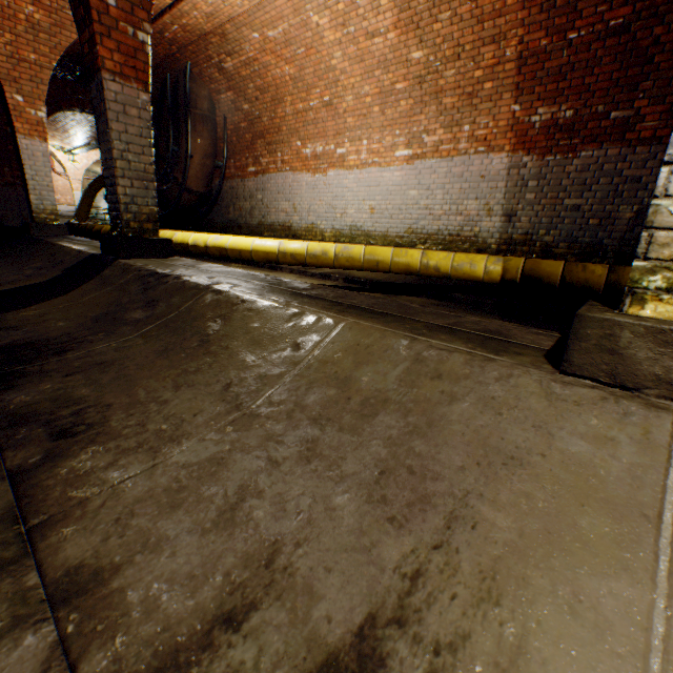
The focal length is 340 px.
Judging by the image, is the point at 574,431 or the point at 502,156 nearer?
the point at 574,431

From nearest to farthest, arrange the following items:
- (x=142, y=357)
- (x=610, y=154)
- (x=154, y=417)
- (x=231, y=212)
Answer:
1. (x=154, y=417)
2. (x=142, y=357)
3. (x=610, y=154)
4. (x=231, y=212)

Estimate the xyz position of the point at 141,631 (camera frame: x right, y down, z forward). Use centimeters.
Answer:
(-39, 59, 67)

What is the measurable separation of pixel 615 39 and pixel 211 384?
6.47 metres

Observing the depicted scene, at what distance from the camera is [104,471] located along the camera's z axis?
1082 mm

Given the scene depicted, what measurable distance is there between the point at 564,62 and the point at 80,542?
7.04m

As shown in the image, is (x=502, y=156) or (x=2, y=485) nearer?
(x=2, y=485)

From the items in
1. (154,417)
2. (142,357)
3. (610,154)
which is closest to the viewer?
(154,417)

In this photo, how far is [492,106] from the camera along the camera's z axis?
5.51m

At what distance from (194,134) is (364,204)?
546cm

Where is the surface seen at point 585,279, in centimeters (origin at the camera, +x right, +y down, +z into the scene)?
(317, -73, 429)

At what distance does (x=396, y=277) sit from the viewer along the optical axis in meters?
6.38

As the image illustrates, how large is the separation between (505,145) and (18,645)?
705 cm

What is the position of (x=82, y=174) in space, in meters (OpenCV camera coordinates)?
(-16.90, -10.81, 22.39)

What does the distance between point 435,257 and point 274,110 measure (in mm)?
6215

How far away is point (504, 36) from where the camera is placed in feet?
16.4

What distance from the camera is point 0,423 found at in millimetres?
1314

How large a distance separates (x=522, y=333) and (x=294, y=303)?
128 cm

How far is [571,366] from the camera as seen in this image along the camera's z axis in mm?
1182

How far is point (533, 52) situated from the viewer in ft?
16.1

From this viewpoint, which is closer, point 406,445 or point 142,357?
point 406,445

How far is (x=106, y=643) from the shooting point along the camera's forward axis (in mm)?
655

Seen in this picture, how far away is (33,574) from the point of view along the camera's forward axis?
894 millimetres
